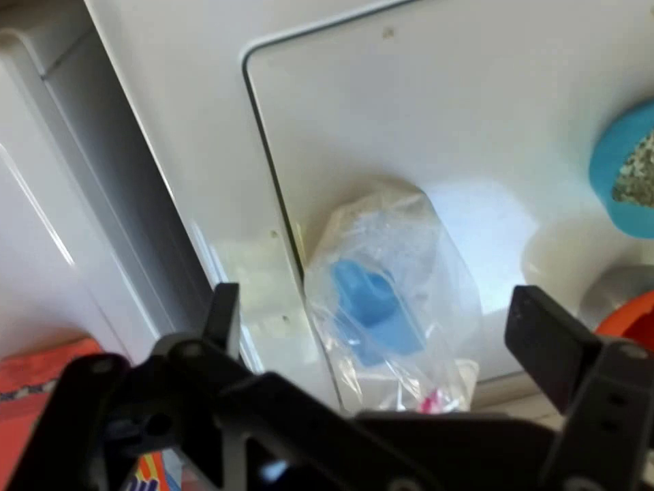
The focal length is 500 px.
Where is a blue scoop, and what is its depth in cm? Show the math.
Location: (372, 312)
Endpoints: (338, 328), (398, 295)
Size in pixels = √((398 - 338)² + (328 - 295)²) = 68 px
Actual size ≈ 5.8 cm
Distance from the camera = focal length · actual size / size in pixels = 500 · 5.8 / 68 = 42.6 cm
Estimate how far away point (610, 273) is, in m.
0.490
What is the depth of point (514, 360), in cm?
58.6
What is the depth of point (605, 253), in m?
0.494
